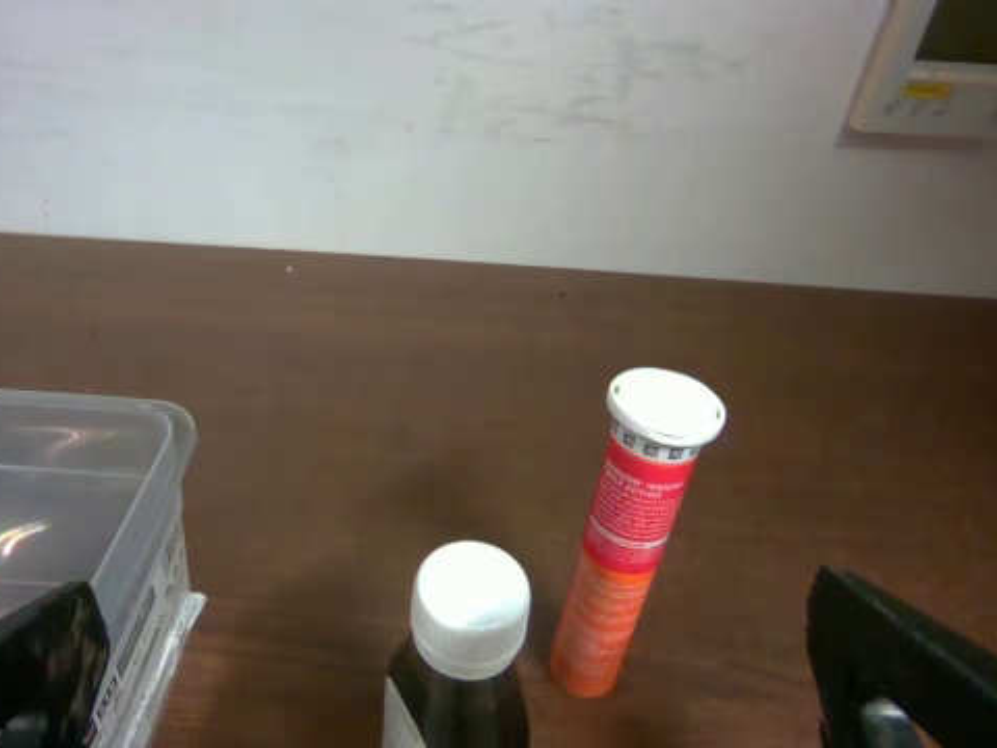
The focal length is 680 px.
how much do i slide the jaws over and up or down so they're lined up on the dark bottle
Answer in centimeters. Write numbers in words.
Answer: Right one centimetre / down seven centimetres
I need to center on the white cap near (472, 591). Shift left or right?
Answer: Right
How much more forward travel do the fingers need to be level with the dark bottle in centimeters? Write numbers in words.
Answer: Five centimetres
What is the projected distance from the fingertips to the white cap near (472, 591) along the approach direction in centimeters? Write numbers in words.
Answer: Six centimetres
